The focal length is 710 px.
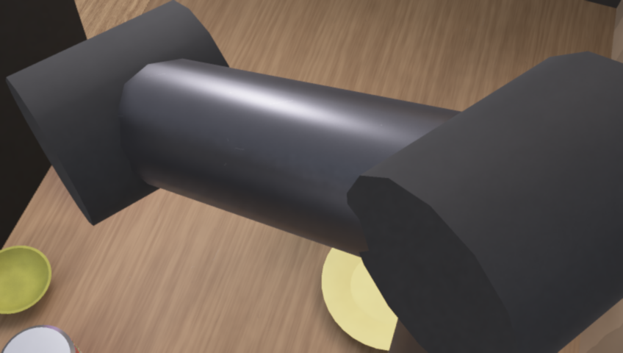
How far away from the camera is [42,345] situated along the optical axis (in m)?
0.689

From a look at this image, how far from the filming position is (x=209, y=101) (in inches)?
13.13

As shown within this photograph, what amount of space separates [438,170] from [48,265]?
689 millimetres

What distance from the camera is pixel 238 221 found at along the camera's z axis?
2.926ft

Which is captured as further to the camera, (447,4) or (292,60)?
(447,4)

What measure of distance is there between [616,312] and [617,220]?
22.23 inches

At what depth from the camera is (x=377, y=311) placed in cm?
83.5

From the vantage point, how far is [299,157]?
29.8 cm

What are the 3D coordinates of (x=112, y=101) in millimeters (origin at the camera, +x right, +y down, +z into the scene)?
(-103, -39, 363)

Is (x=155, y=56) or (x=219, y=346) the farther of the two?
(x=219, y=346)

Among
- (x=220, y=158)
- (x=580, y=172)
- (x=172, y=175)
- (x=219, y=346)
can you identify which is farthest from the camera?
(x=219, y=346)

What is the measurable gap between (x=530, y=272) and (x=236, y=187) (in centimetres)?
14.6

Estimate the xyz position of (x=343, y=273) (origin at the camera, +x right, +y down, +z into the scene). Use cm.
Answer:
(3.9, 11.7, 85.2)

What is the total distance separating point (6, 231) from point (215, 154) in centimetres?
137.4

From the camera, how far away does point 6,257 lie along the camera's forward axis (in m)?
0.835

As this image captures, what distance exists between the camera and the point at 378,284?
0.992ft

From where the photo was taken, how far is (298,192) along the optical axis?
0.983 ft
